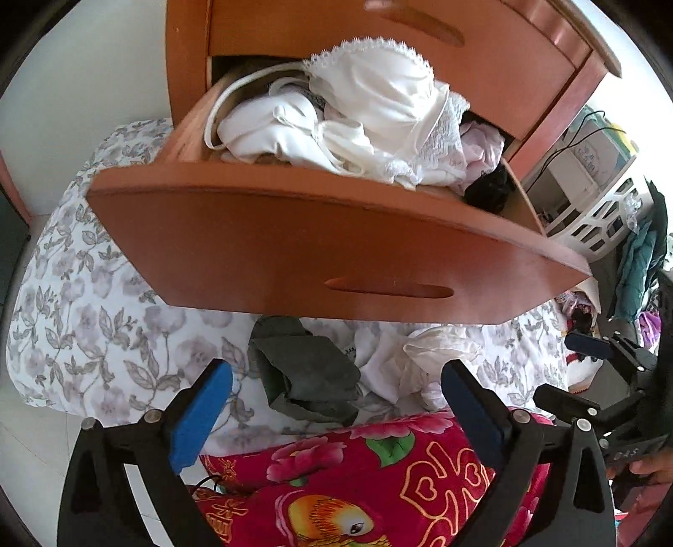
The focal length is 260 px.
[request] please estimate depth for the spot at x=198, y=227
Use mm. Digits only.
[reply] 112
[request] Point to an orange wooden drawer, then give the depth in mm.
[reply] x=294, y=247, 132 millimeters
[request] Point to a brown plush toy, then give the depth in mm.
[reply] not in frame
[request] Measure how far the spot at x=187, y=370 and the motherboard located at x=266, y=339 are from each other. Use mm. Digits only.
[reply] motherboard not found
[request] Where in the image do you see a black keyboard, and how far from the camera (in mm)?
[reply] not visible
